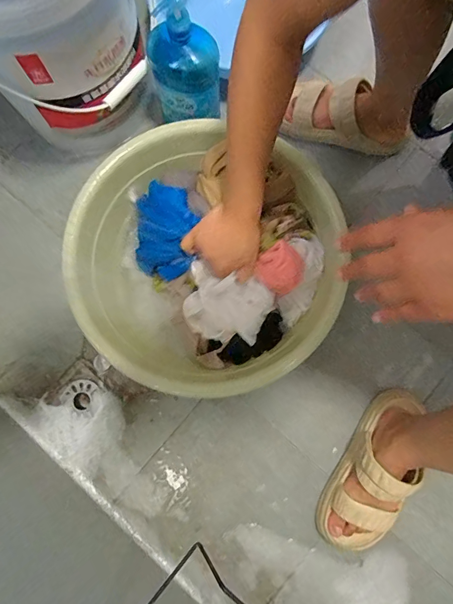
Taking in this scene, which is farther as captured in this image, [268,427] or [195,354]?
[268,427]

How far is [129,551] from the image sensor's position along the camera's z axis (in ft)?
1.905

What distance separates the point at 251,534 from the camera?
24.33 inches

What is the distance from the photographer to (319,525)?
1.966 ft

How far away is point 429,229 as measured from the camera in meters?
0.253

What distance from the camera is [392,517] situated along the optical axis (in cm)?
57.1

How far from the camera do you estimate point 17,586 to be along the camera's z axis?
0.400m

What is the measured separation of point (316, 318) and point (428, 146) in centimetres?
45.2

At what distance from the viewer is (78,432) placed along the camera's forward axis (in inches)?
25.68

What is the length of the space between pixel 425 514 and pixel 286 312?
41.7 cm

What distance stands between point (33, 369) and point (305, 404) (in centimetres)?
49.1

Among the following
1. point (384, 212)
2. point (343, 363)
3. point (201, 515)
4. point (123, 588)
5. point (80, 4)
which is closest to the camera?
point (80, 4)

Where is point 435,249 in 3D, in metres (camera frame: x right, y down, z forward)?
(0.135, -0.034, 0.244)

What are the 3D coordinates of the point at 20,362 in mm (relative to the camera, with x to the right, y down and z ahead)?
(-370, 108, 680)

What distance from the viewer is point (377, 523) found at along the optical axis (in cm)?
56.9

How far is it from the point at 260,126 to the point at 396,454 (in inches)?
18.33

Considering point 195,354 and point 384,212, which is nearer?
point 195,354

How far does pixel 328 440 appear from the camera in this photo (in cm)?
64.8

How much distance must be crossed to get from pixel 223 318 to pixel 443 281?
1.097 ft

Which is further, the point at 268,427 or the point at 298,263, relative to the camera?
the point at 268,427

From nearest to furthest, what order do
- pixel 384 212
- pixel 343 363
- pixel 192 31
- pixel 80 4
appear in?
1. pixel 80 4
2. pixel 192 31
3. pixel 343 363
4. pixel 384 212

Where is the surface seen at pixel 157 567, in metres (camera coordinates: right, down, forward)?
(-0.110, 0.422, 0.602)

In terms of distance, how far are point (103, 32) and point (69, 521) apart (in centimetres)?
68.4
